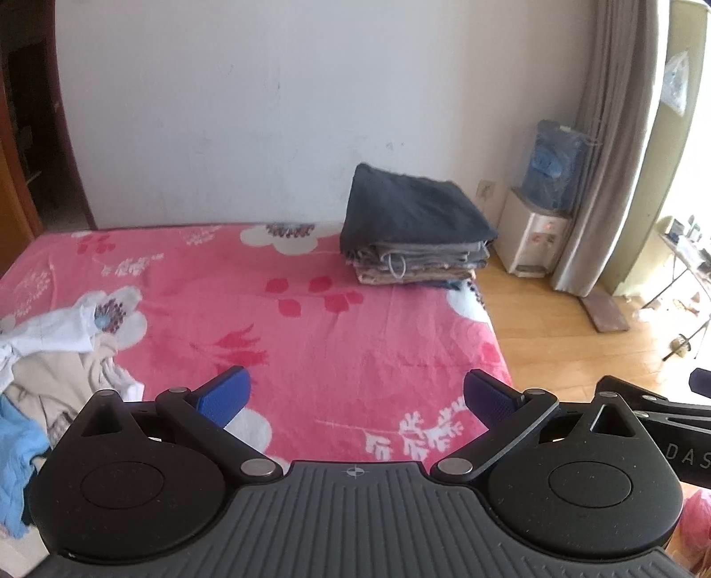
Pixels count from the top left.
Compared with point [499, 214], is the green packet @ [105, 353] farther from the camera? Not in this picture.
Checking: how far is point [552, 166] from my camera right now? 1.16 metres.
